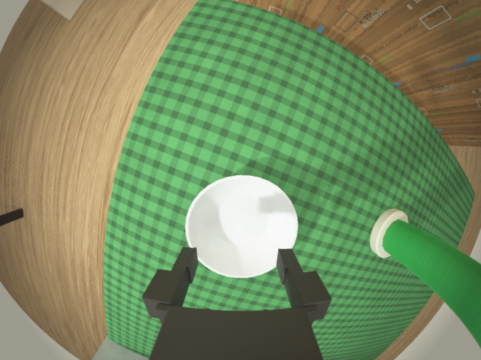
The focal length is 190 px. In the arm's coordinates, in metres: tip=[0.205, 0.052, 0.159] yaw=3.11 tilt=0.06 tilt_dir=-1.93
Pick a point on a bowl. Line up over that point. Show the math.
Bowl: pixel (241, 225)
Going straight down, the gripper lands at: (236, 229)
Error right in the picture ≈ 0.006 m
Error up in the picture ≈ 0.006 m
Picture right, in the arm's axes = (cos(yaw), sin(yaw)) = (cos(3.11), sin(3.11)) = (-1.000, 0.032)
Picture up, in the arm's axes = (-sin(yaw), cos(yaw)) = (-0.032, -1.000)
Move = error right × picture right + error up × picture up = 0.006 × (-1.000, 0.032) + 0.006 × (-0.032, -1.000) = (-0.006, -0.006) m
Goal = tip + move = (0.205, 0.052) + (-0.006, -0.006) = (0.199, 0.046) m
Length of the move = √((-0.006)² + (-0.006)²) = 0.008 m
Lined up already (within 0.02 m)? 0.008 < 0.02, so yes
